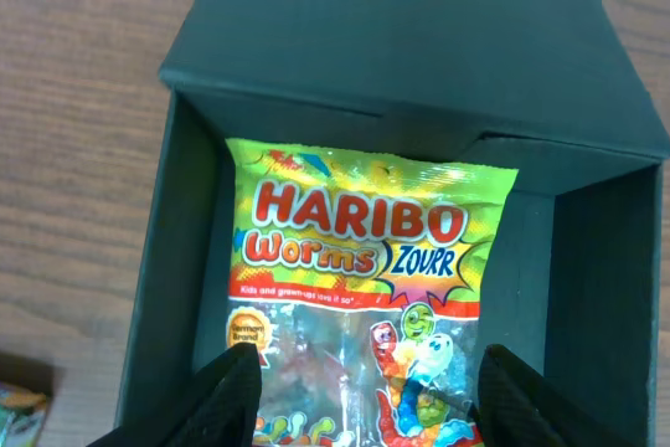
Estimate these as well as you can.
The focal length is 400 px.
From the fingertips, the distance to the Haribo bag at (365,227) comes to 11.0 cm.
